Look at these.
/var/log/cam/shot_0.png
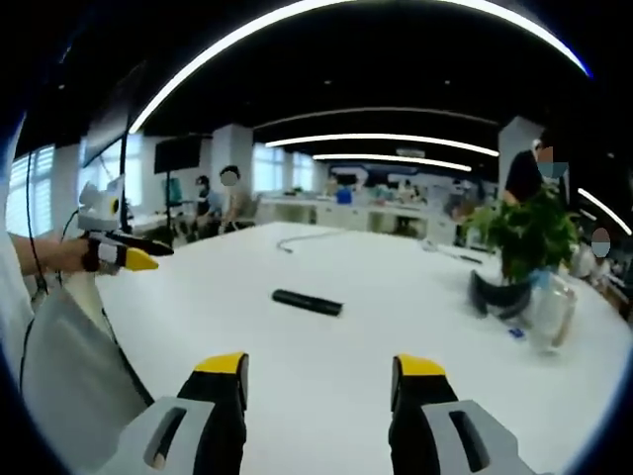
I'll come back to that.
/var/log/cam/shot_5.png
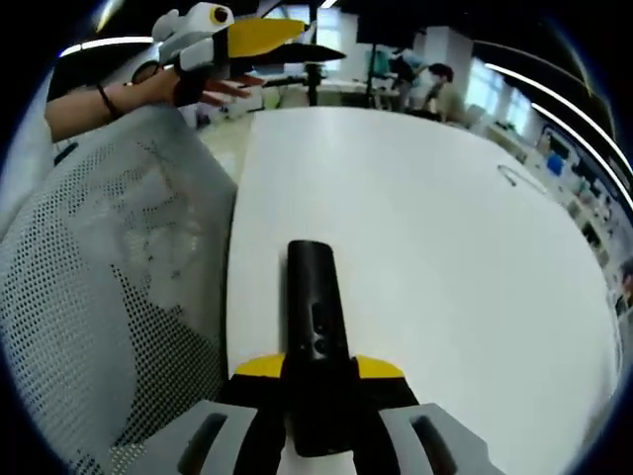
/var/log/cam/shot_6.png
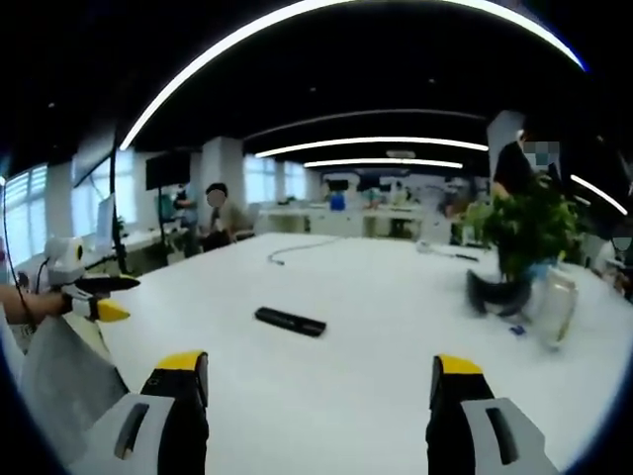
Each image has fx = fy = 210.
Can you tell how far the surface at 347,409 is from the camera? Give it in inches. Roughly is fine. around 8 in
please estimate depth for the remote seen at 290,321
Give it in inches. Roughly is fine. around 15 in
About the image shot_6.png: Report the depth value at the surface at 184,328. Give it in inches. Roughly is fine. around 14 in
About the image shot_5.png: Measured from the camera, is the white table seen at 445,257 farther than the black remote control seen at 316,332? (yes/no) yes
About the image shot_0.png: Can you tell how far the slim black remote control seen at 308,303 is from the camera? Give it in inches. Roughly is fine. around 16 in
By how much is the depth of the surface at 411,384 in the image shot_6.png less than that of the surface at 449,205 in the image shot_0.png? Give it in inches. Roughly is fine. 91 in
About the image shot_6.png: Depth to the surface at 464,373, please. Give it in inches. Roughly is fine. around 3 in
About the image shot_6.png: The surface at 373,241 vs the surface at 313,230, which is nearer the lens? the surface at 373,241
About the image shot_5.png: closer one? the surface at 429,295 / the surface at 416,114 the surface at 429,295
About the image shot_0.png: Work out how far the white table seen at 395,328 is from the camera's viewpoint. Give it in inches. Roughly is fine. around 14 in
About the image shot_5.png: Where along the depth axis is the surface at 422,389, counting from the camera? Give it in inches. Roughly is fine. around 4 in
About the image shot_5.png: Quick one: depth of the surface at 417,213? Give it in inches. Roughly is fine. around 9 in
